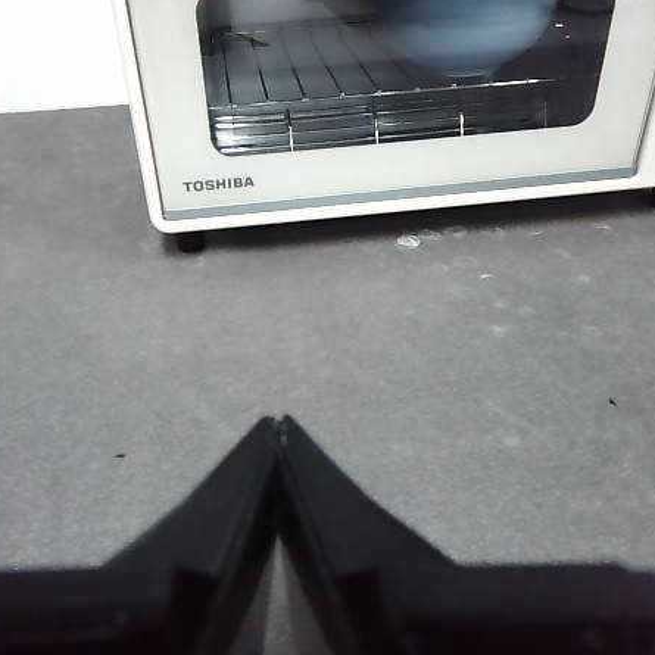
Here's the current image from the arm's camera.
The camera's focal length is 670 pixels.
- How far is it, along the gripper's heading, from the fingertips to the blue bowl at (464, 24) (millimeters)? A rough figure will do. Format: JSON
- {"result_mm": 280}
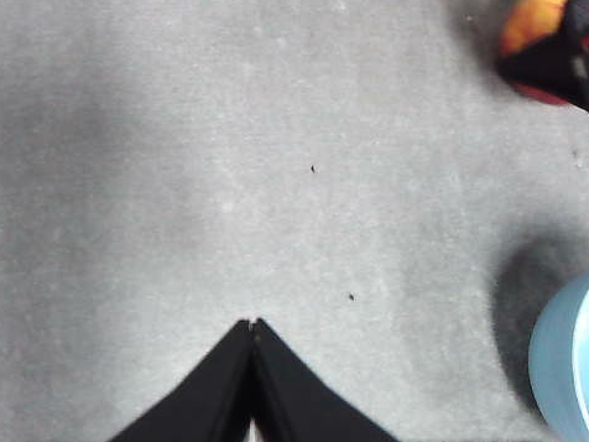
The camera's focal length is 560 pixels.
- How far is it, along the gripper's heading, from the fingertips to the apple at (548, 20) (millimeters)? A rough figure will do. Format: JSON
- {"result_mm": 234}
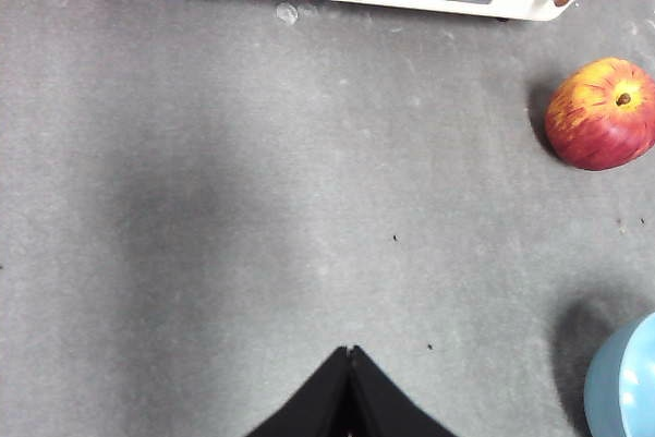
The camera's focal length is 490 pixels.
- How far is it, along the gripper's heading, from the fingertips to the bowl at (645, 397) (millimeters)? A rough figure will do. Format: JSON
- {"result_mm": 182}
